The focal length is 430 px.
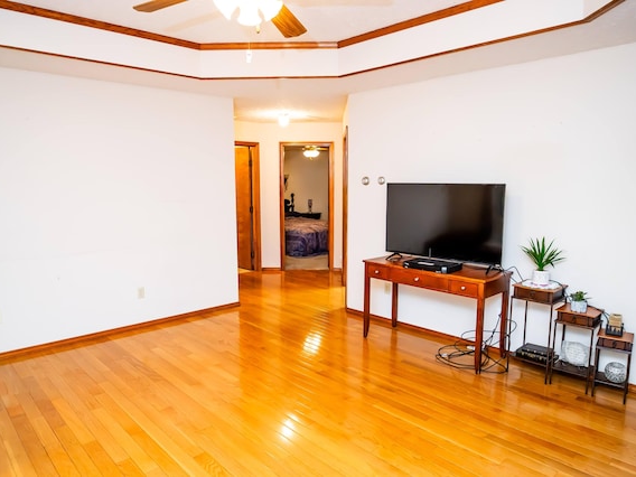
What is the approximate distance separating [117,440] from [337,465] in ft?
4.18

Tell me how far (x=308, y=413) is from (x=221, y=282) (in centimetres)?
258

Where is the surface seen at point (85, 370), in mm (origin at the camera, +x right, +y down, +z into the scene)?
(-1840, 1041, 3407)

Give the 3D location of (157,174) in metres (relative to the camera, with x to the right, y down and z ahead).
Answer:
(-1.65, -0.66, 4.43)

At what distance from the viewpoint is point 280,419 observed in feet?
8.89

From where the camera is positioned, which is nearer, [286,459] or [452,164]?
[286,459]

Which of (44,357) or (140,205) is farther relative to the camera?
(140,205)

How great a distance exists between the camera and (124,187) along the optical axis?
13.8 ft

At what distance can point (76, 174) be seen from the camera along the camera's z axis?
3917mm

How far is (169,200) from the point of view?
454 cm

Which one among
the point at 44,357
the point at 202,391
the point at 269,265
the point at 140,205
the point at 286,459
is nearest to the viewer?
the point at 286,459

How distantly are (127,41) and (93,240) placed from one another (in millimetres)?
1794

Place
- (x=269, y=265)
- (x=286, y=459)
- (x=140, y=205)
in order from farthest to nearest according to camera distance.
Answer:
(x=269, y=265) > (x=140, y=205) > (x=286, y=459)

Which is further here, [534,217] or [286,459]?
[534,217]

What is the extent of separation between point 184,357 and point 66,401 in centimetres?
95

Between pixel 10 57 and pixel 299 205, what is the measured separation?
8.15 metres

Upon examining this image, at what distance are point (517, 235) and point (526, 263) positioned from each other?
0.24m

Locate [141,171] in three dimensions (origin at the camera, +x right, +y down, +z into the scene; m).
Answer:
(-1.77, -0.67, 4.32)

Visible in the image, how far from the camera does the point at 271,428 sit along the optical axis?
261 cm

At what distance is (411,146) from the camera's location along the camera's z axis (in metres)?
4.26

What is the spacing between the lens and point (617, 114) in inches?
121

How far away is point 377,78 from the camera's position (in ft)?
13.2

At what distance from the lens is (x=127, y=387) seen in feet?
10.2
